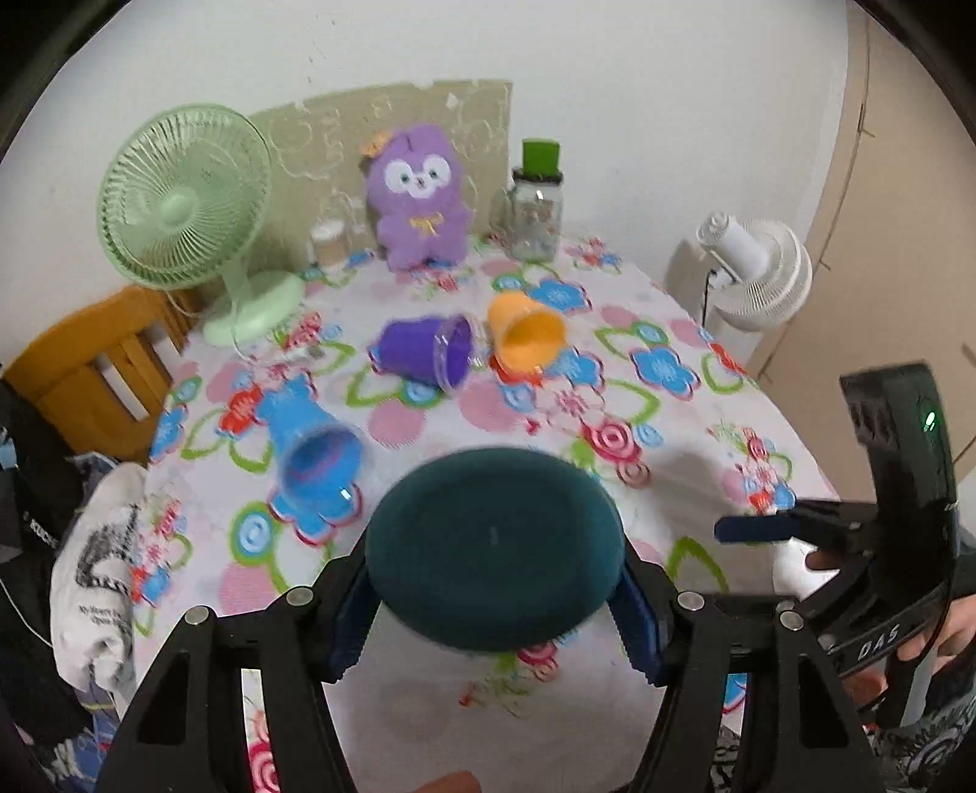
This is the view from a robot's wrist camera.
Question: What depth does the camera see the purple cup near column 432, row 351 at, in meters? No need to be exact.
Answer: approximately 0.30 m

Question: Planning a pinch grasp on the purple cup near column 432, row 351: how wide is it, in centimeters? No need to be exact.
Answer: approximately 6 cm

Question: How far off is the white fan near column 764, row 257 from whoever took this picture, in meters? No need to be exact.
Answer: approximately 0.58 m

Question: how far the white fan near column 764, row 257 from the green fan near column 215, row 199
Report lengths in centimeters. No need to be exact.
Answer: approximately 92 cm

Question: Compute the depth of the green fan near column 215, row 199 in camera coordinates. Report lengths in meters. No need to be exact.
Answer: approximately 0.25 m

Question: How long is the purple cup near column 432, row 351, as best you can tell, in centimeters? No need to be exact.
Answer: approximately 9 cm

